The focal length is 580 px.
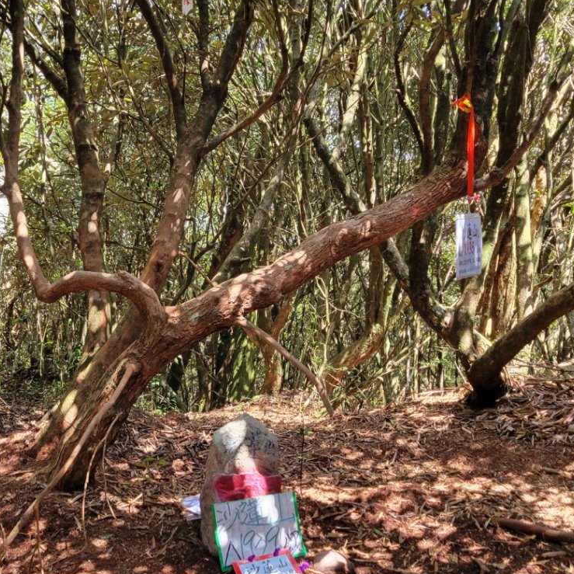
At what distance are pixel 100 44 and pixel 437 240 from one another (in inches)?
207

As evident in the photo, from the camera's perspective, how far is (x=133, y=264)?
8952 mm

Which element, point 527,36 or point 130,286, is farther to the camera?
point 527,36

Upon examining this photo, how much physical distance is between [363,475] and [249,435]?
102 centimetres

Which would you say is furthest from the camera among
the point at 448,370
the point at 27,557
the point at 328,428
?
the point at 448,370

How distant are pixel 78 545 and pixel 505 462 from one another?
238 centimetres

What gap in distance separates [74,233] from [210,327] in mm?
4976

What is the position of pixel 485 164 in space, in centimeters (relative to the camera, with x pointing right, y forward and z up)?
(134, 401, 83)

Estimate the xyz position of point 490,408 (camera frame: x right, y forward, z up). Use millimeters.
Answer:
(1401, 4041, -839)

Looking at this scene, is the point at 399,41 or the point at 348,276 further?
the point at 348,276

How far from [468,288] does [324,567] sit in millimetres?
2521

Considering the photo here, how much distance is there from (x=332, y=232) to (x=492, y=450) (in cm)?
167

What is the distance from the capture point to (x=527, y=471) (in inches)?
131

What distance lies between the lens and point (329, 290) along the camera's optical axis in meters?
8.24

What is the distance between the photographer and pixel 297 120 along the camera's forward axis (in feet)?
14.0

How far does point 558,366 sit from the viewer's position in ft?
13.9

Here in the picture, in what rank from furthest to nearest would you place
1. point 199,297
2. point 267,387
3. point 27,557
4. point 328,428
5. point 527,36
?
point 267,387 → point 328,428 → point 527,36 → point 199,297 → point 27,557

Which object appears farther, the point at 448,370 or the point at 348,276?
the point at 448,370

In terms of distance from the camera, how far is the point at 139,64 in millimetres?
5623

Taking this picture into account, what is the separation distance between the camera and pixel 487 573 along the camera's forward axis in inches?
98.9

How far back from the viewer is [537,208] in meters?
5.49

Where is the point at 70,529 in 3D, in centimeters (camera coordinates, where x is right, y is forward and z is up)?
(-101, 261, -113)

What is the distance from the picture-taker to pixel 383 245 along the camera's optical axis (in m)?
4.51
